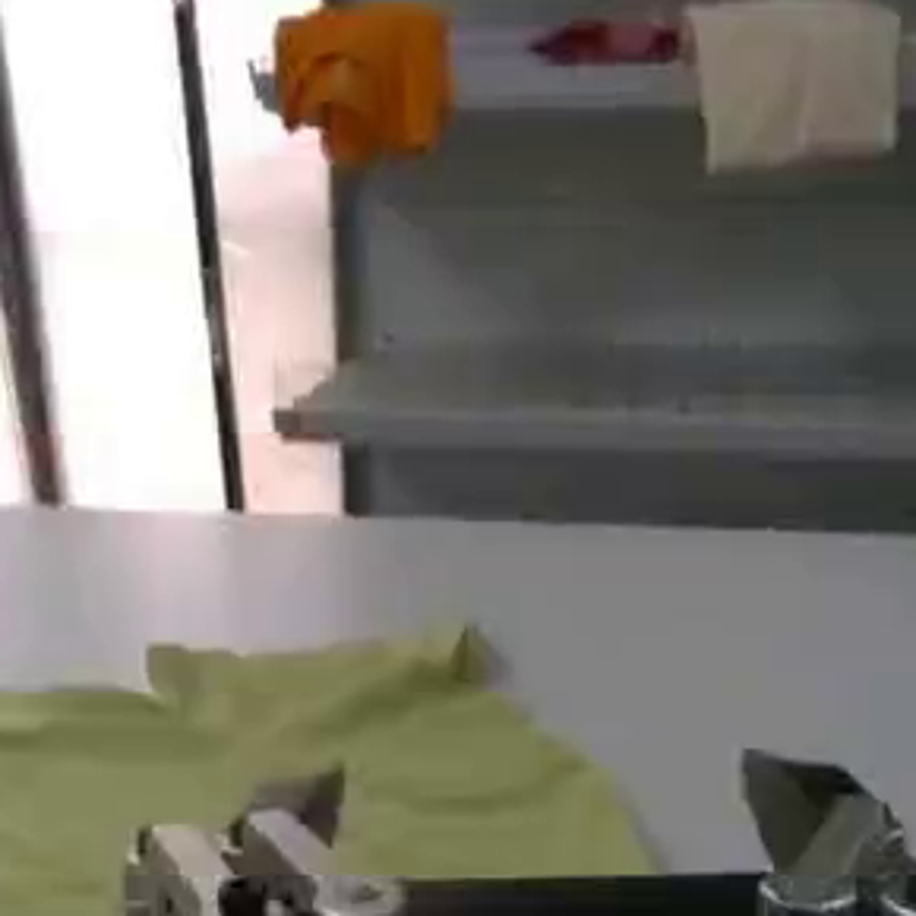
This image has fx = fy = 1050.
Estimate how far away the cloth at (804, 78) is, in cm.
102.3
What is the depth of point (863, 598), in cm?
55.0
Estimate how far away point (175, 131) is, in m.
1.714
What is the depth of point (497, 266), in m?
1.497
